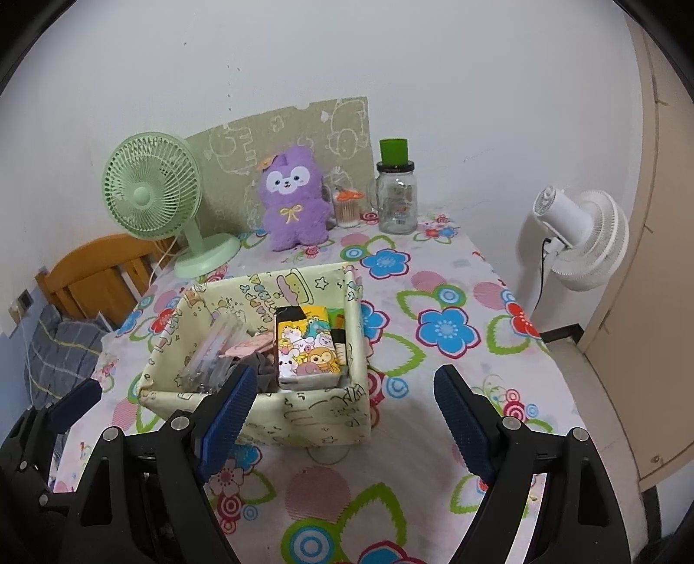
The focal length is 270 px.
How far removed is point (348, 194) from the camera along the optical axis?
1.658 ft

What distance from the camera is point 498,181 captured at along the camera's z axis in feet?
1.878

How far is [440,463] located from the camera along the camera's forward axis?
0.625 feet

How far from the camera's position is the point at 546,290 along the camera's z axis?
82.7 cm

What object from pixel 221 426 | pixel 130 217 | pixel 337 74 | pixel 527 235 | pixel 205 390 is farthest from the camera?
pixel 527 235

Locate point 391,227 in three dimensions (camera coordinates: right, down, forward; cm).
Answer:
(9.2, -13.8, 50.6)

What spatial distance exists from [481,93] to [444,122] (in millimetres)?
136

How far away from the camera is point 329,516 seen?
0.167 m

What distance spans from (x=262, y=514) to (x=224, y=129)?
2.233ft

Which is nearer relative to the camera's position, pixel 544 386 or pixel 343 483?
pixel 343 483

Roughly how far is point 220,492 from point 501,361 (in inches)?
12.85

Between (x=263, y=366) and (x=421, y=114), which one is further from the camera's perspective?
(x=421, y=114)

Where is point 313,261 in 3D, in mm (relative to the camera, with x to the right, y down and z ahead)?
(-56, -64, 473)

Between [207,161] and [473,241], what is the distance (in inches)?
28.77

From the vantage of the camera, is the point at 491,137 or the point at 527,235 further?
the point at 527,235

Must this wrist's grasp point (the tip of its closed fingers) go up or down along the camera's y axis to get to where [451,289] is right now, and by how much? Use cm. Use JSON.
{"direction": "up", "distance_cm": 4.8}

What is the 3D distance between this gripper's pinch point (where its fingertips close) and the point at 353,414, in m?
0.061

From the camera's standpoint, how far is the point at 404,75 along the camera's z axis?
420 millimetres

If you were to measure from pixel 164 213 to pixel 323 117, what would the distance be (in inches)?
14.95

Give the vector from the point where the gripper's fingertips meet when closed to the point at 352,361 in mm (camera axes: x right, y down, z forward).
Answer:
(4, 6, 47)

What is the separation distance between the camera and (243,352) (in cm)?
23.2

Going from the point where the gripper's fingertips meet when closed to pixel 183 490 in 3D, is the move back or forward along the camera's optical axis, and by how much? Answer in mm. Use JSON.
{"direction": "back", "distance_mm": 85}

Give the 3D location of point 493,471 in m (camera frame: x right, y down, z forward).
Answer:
(0.043, 0.050, 0.055)

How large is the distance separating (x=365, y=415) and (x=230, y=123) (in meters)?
0.623

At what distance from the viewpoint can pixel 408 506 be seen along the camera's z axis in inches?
6.50

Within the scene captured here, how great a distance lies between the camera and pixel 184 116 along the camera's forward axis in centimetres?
43.5

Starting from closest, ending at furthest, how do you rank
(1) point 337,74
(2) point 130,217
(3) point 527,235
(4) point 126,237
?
(2) point 130,217 → (1) point 337,74 → (4) point 126,237 → (3) point 527,235
